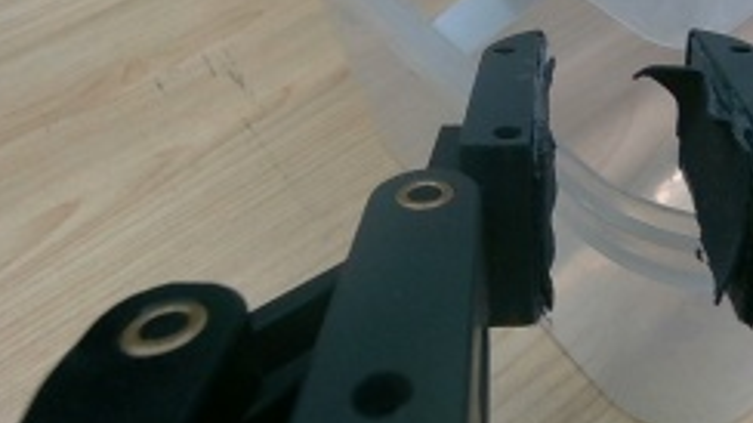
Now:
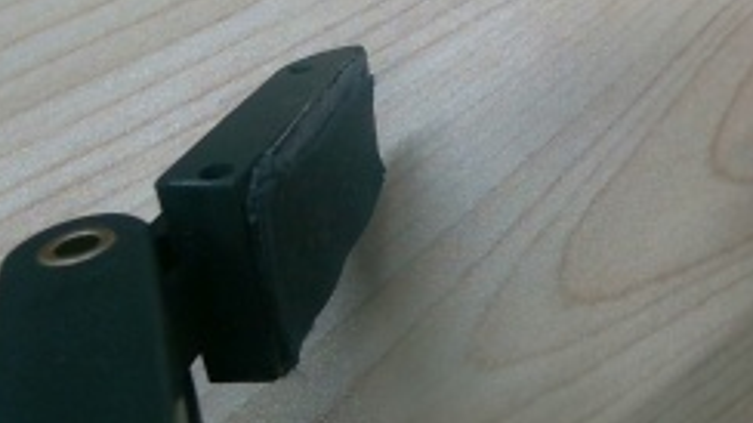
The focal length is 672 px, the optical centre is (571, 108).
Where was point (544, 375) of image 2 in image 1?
out of view
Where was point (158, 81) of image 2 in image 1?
out of view
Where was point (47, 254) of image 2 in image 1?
on the gripper
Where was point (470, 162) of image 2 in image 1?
out of view
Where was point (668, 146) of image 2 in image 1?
out of view
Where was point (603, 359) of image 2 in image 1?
out of view
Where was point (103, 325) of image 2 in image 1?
on the gripper
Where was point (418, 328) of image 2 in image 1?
out of view
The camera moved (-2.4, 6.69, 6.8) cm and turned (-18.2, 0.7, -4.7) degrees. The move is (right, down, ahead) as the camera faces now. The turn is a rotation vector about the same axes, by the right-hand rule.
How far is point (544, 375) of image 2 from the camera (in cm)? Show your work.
In image 1: out of view, so can't triangulate
Estimated depth ~ 9.3 cm
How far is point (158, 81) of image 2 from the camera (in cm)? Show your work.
In image 1: out of view, so can't triangulate
Estimated depth ~ 11.1 cm
